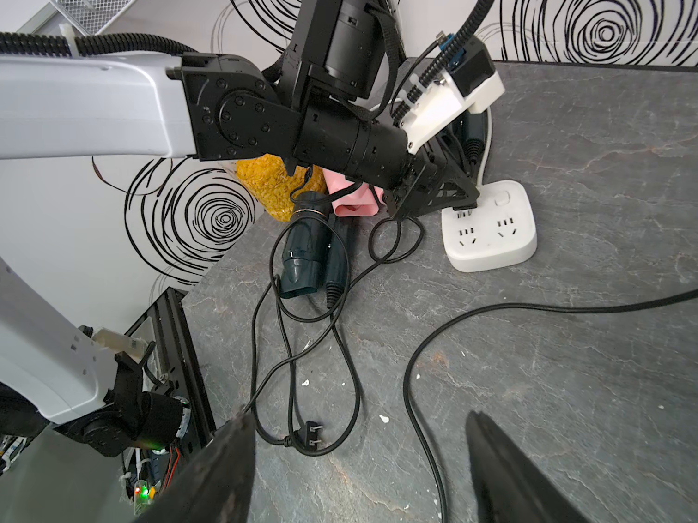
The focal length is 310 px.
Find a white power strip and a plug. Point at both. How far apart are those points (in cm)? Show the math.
White power strip: at (491, 231), depth: about 34.6 cm
Plug: at (306, 435), depth: about 34.4 cm
Gap across the image: about 29.5 cm
Depth gap = 34.6 - 34.4 = 0.2 cm
Total distance = sqrt(gap across the image^2 + depth gap^2) = sqrt(29.5^2 + 0.2^2) = 29.5 cm
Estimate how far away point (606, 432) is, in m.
0.243
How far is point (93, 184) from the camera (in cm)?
54.3
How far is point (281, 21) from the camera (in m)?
0.604
